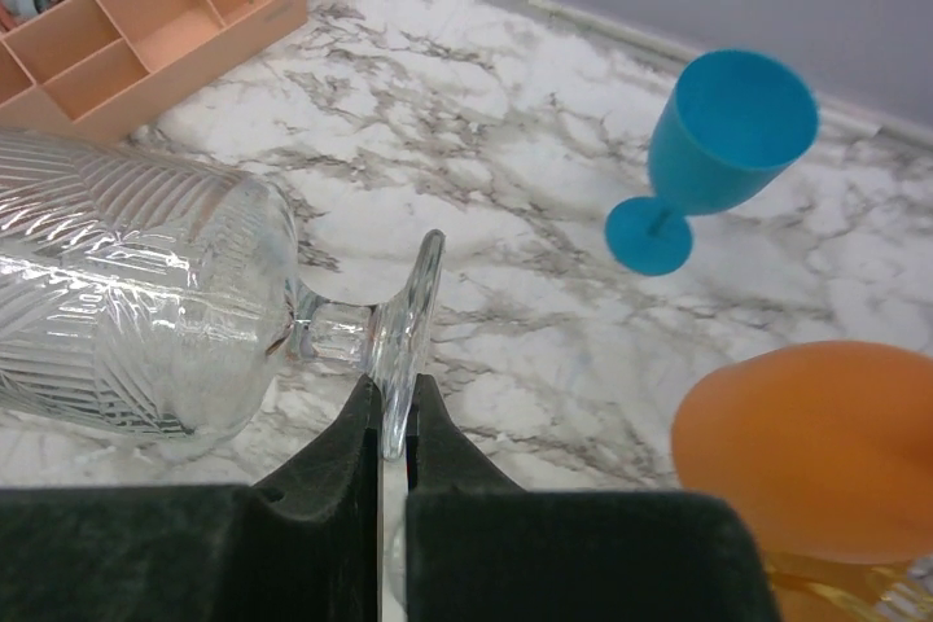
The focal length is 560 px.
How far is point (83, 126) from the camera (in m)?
0.486
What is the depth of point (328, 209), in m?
0.493
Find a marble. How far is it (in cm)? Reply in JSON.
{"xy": [449, 115], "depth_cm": 52.4}
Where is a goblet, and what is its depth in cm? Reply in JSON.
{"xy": [93, 301], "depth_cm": 10.5}
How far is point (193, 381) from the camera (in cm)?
11.2
